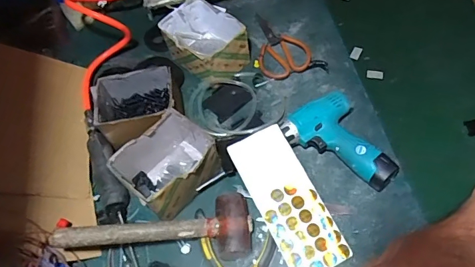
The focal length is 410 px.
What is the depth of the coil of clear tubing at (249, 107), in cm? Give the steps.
Edges: (190, 112), (283, 112)
Physical size across the view ≈ 17.4 cm
Size in the image = 283 − 190 = 93 px
Depth = focal length × physical size / size in the image = 410 × 17.4 / 93 = 76.7 cm
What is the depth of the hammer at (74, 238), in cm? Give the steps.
Edges: (51, 246), (247, 205)
Physical size across the view ≈ 30.1 cm
Size in the image = √((247 − 51)² + (246 − 205)²) = 200 px
Depth = focal length × physical size / size in the image = 410 × 30.1 / 200 = 61.7 cm
